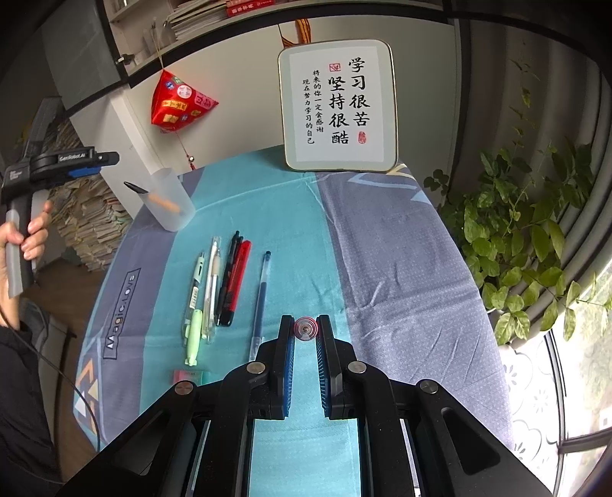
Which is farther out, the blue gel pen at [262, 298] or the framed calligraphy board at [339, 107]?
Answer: the framed calligraphy board
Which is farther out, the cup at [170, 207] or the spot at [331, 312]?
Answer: the cup at [170, 207]
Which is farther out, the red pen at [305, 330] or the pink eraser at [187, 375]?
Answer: the pink eraser
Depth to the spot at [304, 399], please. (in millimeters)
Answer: approximately 182 millimeters
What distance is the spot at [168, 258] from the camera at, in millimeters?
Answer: approximately 331 millimeters
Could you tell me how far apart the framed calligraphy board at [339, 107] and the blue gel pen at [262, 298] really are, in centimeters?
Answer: approximately 31 centimeters
